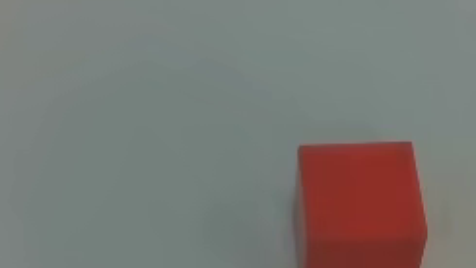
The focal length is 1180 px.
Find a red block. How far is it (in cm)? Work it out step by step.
Pixel: (360, 218)
Edge pixels: (295, 223), (424, 219)
Apparent span = sqrt((424 - 295)**2 + (223 - 219)**2) = 129 px
Physical span ~ 4.2 cm
Distance from the camera = focal length * physical span / apparent span = 1180 * 4.2 / 129 = 38.4 cm
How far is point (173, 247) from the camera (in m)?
0.429
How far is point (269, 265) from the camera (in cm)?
42.5
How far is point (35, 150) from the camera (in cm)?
45.6
